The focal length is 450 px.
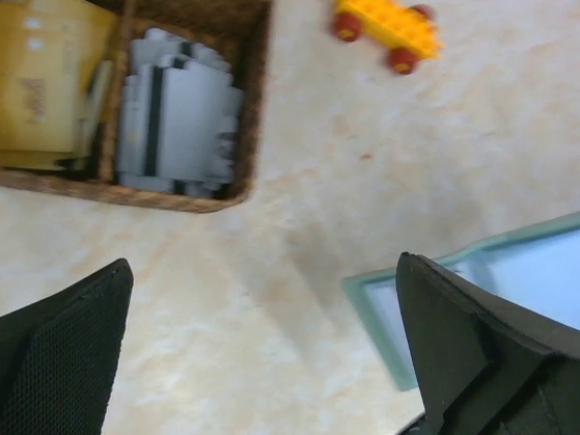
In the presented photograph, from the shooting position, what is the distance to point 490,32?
0.49 meters

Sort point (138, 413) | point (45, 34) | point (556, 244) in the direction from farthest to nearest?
1. point (138, 413)
2. point (45, 34)
3. point (556, 244)

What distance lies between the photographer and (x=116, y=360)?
0.13 metres

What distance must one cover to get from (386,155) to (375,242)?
0.08m

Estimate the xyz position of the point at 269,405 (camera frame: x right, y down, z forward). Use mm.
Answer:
(-18, 156, 376)

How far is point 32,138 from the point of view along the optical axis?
11.76 inches

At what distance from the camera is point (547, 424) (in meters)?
0.07

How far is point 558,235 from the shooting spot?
0.786 feet

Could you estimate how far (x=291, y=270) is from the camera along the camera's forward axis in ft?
1.28

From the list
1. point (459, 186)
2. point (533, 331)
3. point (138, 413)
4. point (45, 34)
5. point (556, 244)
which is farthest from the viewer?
point (459, 186)

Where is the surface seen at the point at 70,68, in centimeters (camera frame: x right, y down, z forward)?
(-15.7, -10.7, 30.9)

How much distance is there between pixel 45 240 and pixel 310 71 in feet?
0.86

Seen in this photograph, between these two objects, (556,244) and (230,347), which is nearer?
(556,244)

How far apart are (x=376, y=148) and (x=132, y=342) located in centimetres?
27.3

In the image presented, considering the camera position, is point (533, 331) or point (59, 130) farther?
point (59, 130)

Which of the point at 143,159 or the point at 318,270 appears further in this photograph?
the point at 318,270

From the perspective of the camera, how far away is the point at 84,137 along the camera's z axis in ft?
1.03

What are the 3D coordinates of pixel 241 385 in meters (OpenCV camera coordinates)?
(-0.040, 0.138, 0.368)

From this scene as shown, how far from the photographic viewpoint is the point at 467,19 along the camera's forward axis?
1.571 feet

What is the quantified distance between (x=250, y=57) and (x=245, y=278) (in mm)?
178

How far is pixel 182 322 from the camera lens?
1.158ft

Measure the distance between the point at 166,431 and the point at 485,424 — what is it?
30.9cm

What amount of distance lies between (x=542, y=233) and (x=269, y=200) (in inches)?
8.25
